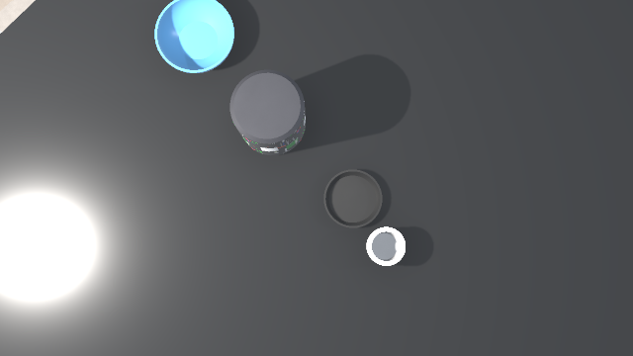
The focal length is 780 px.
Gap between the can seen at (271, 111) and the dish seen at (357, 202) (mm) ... 54 mm
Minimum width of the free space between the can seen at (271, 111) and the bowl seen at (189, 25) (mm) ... 46 mm
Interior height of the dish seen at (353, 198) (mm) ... 8 mm
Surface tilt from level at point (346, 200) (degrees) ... 0 deg
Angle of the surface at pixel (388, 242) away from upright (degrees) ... 89 deg
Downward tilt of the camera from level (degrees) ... 85 deg
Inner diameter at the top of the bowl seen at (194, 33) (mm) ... 82 mm
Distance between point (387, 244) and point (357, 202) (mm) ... 57 mm
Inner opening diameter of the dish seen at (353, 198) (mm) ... 60 mm
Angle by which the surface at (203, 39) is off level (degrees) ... 0 deg
